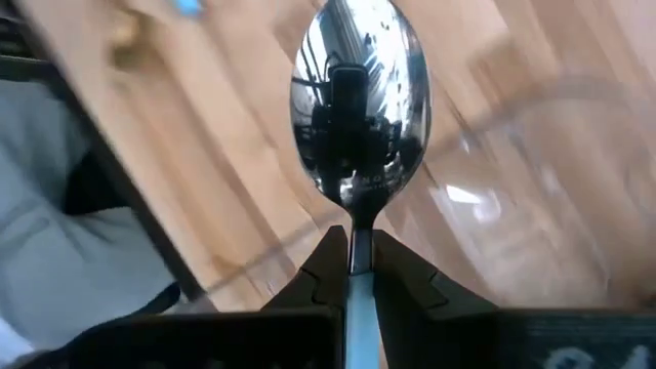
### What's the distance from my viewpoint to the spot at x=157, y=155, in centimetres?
approx. 29.4 centimetres

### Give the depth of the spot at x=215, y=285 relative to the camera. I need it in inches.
approx. 12.0 inches

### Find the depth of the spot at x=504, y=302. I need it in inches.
approx. 9.5 inches

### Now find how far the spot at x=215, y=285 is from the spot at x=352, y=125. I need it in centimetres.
approx. 26.3 centimetres

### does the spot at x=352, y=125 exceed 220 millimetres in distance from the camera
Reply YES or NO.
NO

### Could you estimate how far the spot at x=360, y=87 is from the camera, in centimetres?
approx. 9.2 centimetres

